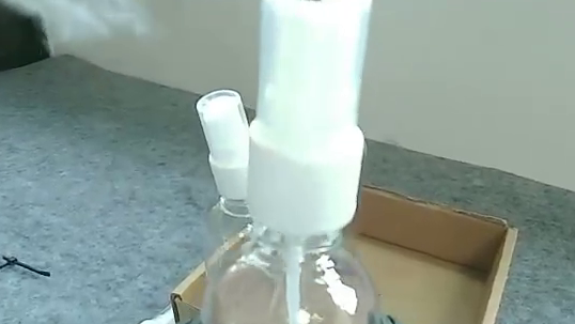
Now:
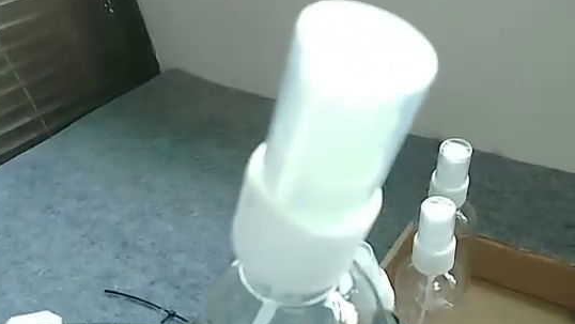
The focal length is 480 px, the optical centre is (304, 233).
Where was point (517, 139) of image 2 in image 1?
[409, 125]
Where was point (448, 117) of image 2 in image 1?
hidden
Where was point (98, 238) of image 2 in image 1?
out of view
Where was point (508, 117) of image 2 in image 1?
[401, 101]
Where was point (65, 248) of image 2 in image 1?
out of view
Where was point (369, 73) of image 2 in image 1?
moved
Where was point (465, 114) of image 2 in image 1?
hidden
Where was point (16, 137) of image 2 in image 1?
out of view
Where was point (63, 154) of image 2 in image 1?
out of view
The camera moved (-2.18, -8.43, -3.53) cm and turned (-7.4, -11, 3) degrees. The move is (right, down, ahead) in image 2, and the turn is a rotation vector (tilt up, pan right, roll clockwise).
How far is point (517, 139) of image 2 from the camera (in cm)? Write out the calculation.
In image 1: (409, 125)
Lens distortion: small
Without the rotation = (409, 125) rotated by (7.4, 11, -3) degrees = (510, 39)
Shift in y = 39 − 139 = -100 px
Pixels from centre = 39 − 233 = -194 px
Depth = (focal length × move down − pixels from centre × move ahead) / shift = (480 × (-8.43) − (-194) × (-3.53)) / (-100) = (-4046.4 − 684.82) / (-100) = -4731.22 / (-100) = 47.3 cm
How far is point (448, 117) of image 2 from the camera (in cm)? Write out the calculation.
In image 1: hidden, so can't triangulate
Estimated depth ≈ 50.7 cm
